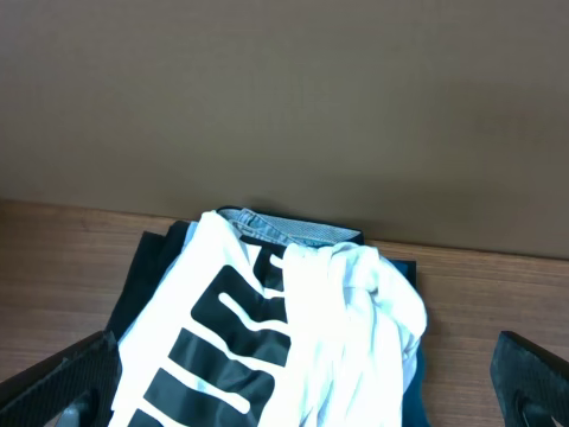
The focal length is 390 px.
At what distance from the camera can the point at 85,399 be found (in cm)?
8.5

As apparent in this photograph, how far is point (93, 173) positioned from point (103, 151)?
0.055 metres

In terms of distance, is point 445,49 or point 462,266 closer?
point 445,49

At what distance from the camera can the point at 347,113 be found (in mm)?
281

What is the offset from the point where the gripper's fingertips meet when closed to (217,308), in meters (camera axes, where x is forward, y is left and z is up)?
(0.182, 0.052, -0.034)

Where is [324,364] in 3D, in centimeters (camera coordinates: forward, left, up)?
(25.1, -2.6, -9.9)

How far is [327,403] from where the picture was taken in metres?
0.244

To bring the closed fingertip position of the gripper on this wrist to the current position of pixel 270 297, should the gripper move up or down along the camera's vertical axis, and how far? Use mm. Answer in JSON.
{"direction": "down", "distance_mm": 29}

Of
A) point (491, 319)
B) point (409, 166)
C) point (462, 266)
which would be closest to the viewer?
point (409, 166)

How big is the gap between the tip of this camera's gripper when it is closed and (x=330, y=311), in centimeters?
17.7

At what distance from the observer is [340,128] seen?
29.7 cm

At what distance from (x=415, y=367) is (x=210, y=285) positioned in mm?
166

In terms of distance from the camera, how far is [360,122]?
28.6 cm

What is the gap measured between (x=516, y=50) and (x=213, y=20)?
7.02 inches

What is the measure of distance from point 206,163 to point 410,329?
23.4 cm

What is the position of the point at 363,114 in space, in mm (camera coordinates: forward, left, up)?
(278, -58, 72)

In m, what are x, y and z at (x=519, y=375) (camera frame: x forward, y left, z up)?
(0.080, -0.051, -0.035)

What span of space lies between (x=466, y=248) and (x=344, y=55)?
0.296 meters

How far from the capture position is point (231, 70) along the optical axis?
0.267 metres

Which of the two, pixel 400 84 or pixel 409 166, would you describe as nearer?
pixel 400 84

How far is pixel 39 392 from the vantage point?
7.1 centimetres

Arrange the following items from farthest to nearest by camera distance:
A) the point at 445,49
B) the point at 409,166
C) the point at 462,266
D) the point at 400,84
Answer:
the point at 462,266 > the point at 409,166 > the point at 400,84 > the point at 445,49

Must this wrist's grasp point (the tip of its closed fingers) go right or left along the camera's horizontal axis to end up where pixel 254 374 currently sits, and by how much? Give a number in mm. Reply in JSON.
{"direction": "left", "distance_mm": 25}

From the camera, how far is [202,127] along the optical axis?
32.7 cm

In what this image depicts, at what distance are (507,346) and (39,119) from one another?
1.322 feet

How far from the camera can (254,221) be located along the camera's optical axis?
427 millimetres

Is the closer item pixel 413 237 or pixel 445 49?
pixel 445 49
